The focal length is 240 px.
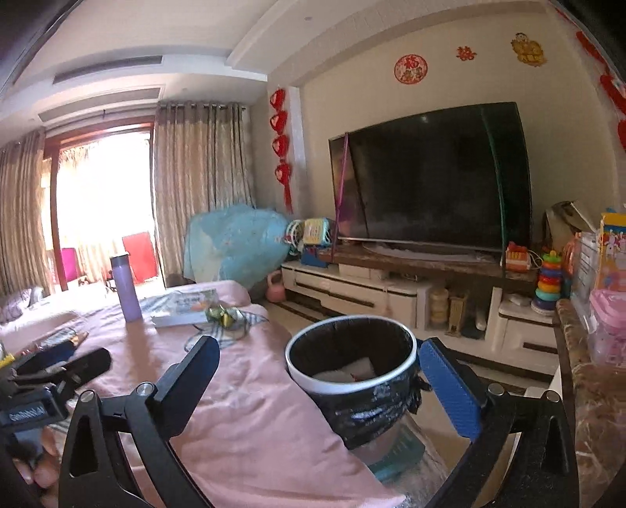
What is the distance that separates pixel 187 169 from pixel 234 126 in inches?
30.54

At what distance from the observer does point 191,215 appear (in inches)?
89.62

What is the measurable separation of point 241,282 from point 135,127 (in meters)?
2.214

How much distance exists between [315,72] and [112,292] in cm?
368.5

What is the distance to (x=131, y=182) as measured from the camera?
2.441 meters

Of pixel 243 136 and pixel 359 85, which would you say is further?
pixel 243 136

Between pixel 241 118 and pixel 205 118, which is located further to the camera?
pixel 241 118

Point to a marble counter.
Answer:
(587, 390)

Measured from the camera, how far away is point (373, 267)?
124.2cm

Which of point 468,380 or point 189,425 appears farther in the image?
point 189,425

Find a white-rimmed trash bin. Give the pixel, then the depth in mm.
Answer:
(363, 414), 266 mm

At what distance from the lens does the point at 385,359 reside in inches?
16.05

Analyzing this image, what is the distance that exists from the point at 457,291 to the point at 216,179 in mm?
2506

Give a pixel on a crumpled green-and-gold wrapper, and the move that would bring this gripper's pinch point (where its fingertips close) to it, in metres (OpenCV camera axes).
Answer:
(220,314), offset (-0.219, 0.067, 0.378)

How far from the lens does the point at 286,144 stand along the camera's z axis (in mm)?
1921

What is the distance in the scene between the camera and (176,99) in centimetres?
179.8

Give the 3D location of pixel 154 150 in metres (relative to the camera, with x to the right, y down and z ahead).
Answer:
(-1.664, -1.211, 1.834)

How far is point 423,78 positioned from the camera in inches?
39.60

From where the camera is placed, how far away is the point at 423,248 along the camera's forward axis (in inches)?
47.34

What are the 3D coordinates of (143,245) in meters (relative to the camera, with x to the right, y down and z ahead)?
(-2.598, -0.355, 2.905)
